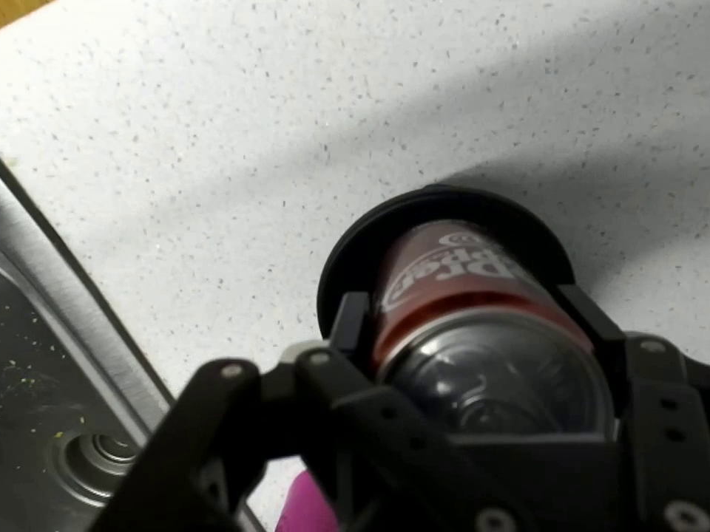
**Is the point at (x=129, y=60) farther from the camera than the point at (x=225, y=341)?**
no

**What depth does the camera see the point at (x=698, y=117) at?**
267 mm

**The point at (x=665, y=303) or the point at (x=628, y=119), which one's closer?**
the point at (x=628, y=119)

**Can you tell if the point at (x=228, y=174) is more than 600 mm away from the camera?**
no

**I'd like the distance from the camera to the point at (x=216, y=149).**
286 mm

**Could you work out the distance between the point at (x=628, y=119) and the point at (x=129, y=60)?**
248 mm

**Quick check: how far is the point at (x=665, y=303) from the point at (x=228, y=174)?**
256 mm

